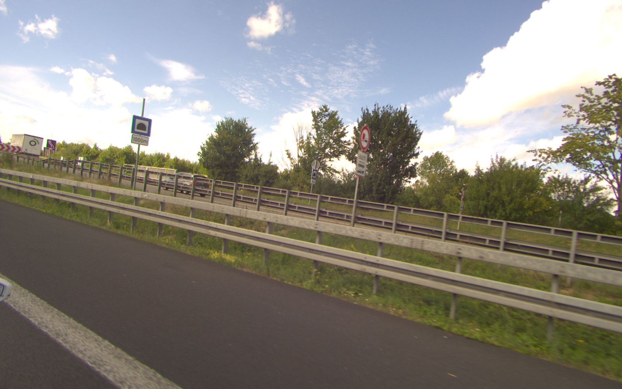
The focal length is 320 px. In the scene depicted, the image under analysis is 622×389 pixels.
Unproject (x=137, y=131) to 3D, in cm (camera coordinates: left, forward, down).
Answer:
(837, 1526, -330)

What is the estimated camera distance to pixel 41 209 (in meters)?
11.9

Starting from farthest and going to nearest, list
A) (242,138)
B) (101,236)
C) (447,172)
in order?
(447,172), (242,138), (101,236)

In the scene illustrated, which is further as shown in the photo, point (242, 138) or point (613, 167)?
point (242, 138)

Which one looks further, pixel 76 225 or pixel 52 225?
pixel 76 225

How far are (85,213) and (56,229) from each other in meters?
4.58

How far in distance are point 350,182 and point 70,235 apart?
21824mm

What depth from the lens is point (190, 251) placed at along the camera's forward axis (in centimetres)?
781

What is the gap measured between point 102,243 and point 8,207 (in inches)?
285

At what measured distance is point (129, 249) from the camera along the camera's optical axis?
699cm

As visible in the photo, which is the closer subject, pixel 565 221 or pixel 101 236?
pixel 101 236

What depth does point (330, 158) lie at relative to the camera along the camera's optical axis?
29.7 metres

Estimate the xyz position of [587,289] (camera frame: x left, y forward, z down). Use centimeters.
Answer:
(-571, 664, 173)

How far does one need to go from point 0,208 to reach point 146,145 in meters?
6.09

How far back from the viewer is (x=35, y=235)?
23.4ft

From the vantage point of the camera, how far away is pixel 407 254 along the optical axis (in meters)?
8.41

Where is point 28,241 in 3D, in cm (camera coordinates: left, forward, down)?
(574, 646, 75)

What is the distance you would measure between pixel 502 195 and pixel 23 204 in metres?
26.9

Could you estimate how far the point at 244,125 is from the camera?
38.4m

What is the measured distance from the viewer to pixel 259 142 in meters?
37.9

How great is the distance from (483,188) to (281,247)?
1986cm

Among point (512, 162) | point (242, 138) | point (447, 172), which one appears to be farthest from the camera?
point (447, 172)

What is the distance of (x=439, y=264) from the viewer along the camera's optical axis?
26.2 feet
